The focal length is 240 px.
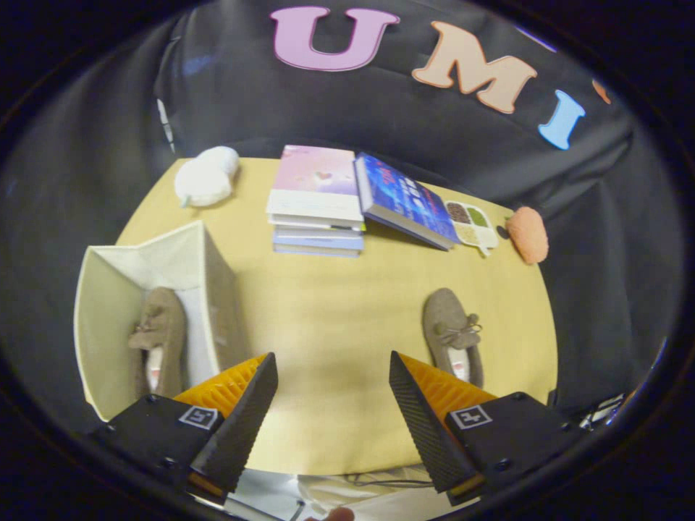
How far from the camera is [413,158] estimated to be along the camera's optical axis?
2.355 feet

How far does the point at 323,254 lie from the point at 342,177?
182 mm

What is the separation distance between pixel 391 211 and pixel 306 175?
190 millimetres

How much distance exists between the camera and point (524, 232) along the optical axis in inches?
21.33

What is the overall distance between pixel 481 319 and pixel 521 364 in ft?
0.605

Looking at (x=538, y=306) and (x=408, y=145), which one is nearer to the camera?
(x=538, y=306)

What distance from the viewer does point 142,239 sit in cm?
36.4

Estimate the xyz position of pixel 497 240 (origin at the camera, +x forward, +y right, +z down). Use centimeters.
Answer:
(57.3, 42.3, -6.9)

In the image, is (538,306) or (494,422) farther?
(538,306)

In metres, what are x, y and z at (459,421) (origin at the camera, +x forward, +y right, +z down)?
(0.058, 0.041, 0.065)

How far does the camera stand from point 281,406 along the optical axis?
0.273 meters

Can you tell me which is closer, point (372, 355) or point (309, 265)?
point (372, 355)

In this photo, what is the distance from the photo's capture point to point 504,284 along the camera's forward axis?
0.516 metres

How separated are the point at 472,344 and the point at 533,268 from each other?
0.513 metres

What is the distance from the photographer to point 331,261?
44.1cm

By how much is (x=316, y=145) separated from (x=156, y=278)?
659mm

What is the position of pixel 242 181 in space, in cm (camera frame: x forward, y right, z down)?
(52.8, -26.1, -23.2)

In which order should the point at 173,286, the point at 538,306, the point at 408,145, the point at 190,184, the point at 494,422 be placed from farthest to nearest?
the point at 408,145 > the point at 538,306 > the point at 190,184 > the point at 173,286 > the point at 494,422

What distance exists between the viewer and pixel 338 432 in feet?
0.860

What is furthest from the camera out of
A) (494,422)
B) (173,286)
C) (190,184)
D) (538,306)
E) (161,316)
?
(538,306)

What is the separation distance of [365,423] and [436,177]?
0.855m

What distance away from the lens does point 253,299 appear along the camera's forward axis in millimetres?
364

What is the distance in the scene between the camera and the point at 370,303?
40.5 centimetres
